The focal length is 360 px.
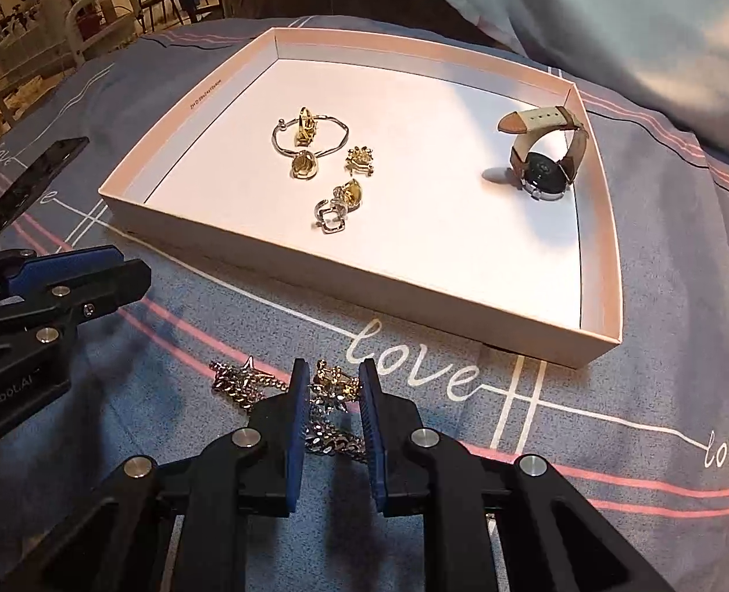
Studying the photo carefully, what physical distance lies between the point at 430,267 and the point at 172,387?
0.483ft

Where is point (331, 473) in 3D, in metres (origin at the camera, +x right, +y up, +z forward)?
(-0.013, -0.077, 0.140)

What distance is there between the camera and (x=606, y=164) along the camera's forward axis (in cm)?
23.3

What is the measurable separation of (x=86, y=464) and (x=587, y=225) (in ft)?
1.044

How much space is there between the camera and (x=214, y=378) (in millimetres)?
159

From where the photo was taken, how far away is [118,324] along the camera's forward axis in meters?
0.170

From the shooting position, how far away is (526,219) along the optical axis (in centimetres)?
20.6

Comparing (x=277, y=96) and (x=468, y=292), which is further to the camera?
(x=277, y=96)

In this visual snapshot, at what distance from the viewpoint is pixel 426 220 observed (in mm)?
203

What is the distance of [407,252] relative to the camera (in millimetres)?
193

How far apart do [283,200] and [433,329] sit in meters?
0.117

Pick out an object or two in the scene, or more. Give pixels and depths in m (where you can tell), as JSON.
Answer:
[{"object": "black phone", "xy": [30, 184], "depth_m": 0.240}, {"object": "silver chain", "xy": [239, 380]}, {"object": "shallow pink box", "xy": [603, 226], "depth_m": 0.173}, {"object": "watch", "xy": [547, 151], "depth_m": 0.239}, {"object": "gold earring", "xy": [335, 379], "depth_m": 0.129}, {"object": "silver bangle", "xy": [311, 136]}]

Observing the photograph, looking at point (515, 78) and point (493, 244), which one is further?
point (515, 78)

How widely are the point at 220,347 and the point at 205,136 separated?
0.180 metres

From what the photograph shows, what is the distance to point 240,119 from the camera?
0.252m

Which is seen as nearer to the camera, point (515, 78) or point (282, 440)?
point (282, 440)

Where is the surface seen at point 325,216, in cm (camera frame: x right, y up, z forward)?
(-2.2, 4.6, 20.3)

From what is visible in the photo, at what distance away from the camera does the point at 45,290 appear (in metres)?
0.088
